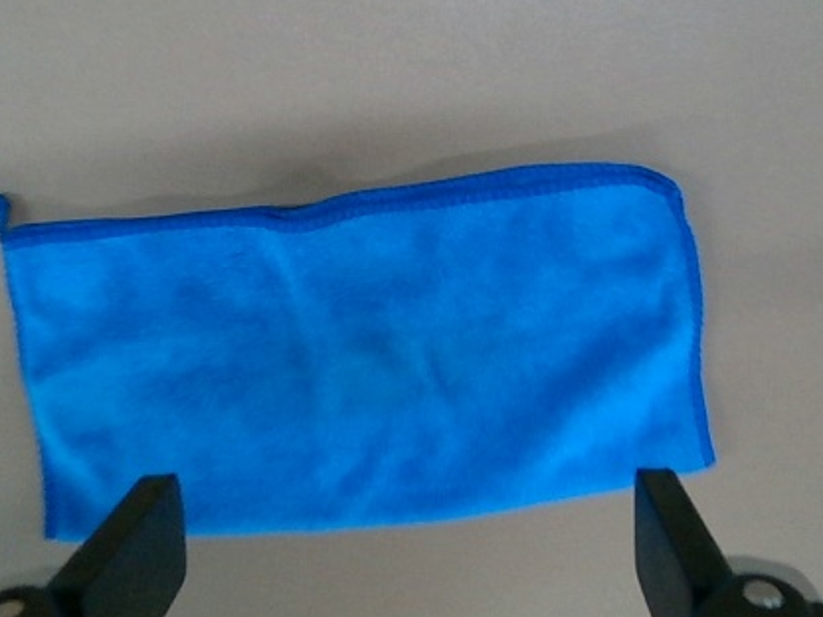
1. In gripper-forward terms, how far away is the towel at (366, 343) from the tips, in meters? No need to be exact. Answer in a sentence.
Moving straight along its axis, the tool tip reaches the level of the towel at (366, 343) after 0.16 m.
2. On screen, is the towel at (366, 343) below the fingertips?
No.
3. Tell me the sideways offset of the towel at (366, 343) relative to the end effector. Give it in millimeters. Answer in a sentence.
The side-to-side move that centers the gripper on the towel at (366, 343) is 27 mm to the left.
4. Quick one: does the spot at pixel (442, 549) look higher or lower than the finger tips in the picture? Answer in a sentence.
In the picture, the spot at pixel (442, 549) appears lower than the finger tips.
